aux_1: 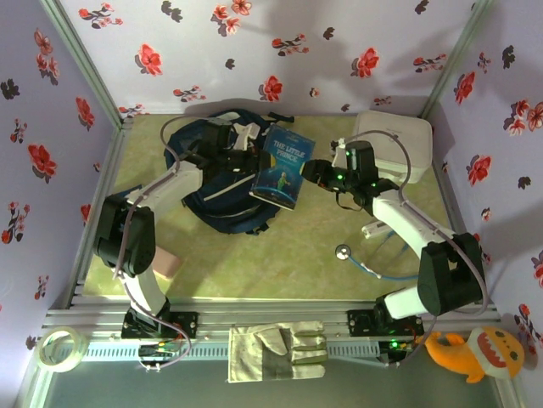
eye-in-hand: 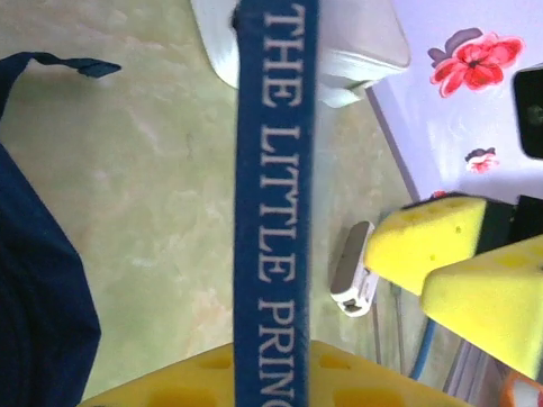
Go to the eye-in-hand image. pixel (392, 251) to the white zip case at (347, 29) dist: 10.9 inches.
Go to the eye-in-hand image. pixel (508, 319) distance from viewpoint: 5.4 inches.
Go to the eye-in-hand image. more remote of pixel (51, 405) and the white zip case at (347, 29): The white zip case at (347, 29).
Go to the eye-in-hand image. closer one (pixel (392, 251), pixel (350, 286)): Pixel (392, 251).
